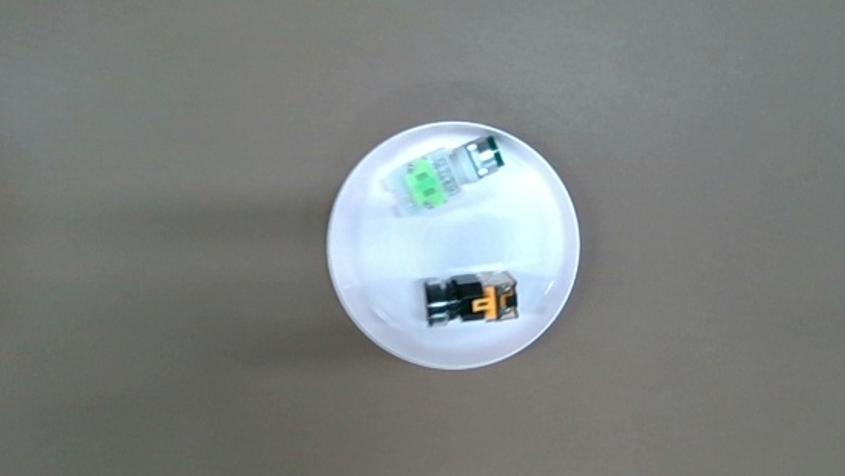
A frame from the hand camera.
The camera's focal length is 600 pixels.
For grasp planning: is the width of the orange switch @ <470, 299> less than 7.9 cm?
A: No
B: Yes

B

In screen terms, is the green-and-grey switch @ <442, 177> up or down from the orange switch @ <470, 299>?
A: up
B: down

A

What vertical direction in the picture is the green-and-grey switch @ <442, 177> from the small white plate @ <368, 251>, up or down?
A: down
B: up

B

